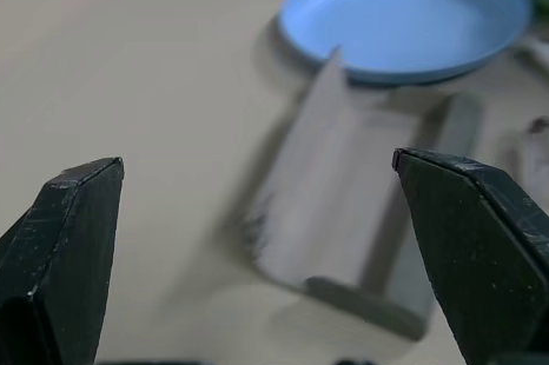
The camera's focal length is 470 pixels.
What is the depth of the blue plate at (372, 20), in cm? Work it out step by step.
Physical span: about 18.2 cm
Opposite edges: (279, 20), (529, 20)
Span in the image = 529 - 279 = 250 px
Depth = focal length * physical span / span in the image = 470 * 18.2 / 250 = 34.2 cm
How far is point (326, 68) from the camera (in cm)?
30.5
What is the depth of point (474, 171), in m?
0.08
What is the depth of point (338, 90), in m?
0.31
